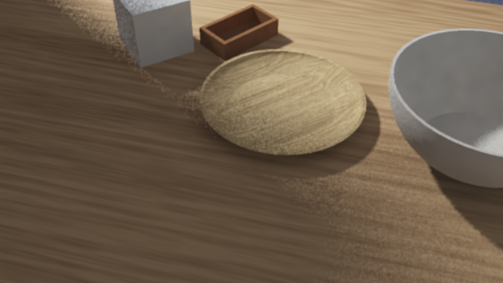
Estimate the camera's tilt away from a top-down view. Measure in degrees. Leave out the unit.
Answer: 46
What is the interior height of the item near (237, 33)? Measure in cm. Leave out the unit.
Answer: 1.5
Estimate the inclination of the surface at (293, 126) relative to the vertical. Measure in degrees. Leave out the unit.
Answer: 90
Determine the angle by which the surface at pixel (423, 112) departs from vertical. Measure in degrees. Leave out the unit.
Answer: 47
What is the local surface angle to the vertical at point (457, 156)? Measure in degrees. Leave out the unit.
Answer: 10
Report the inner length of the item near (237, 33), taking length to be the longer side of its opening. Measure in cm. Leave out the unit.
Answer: 6.3
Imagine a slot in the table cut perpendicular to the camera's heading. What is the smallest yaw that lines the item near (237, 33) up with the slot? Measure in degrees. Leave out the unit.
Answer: 41
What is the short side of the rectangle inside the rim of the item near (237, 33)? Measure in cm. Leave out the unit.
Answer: 3.1
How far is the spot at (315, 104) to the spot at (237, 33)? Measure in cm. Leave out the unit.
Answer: 13.0
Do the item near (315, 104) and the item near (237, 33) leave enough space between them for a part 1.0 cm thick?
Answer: yes
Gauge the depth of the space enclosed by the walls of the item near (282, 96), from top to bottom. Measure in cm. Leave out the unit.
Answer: 1.2
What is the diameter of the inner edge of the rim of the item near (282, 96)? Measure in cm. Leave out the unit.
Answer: 13.6
